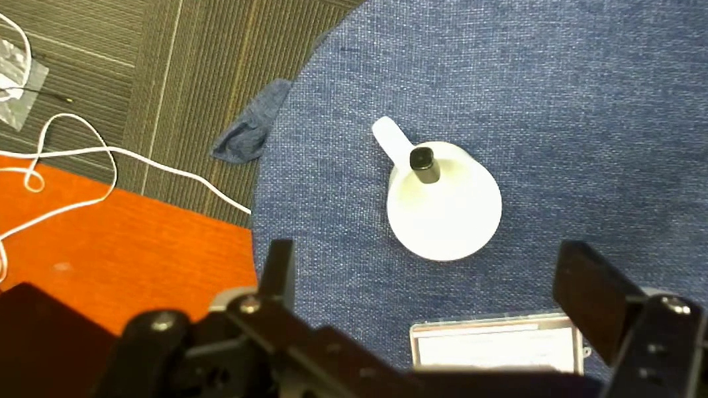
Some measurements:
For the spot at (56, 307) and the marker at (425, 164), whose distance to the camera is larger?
That's the spot at (56, 307).
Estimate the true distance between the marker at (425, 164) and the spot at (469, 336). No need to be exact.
It comes to 239 mm.
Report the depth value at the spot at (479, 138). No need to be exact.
I'd say 486 mm.
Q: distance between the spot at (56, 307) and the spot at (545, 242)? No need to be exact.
Estimated: 1344 mm.
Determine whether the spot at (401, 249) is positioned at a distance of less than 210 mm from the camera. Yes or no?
No.
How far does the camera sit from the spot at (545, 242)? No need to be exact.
503 mm or so.
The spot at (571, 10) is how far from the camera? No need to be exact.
Close to 456 mm.
